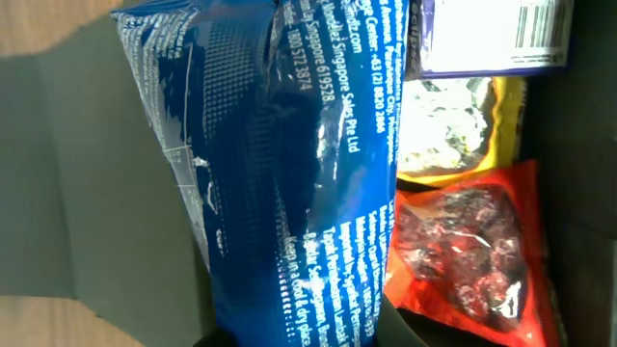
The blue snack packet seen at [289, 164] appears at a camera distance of 5.5cm.
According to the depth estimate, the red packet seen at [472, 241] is 16.2cm from the camera.
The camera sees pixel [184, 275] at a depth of 24.4cm.
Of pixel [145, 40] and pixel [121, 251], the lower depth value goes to pixel [145, 40].
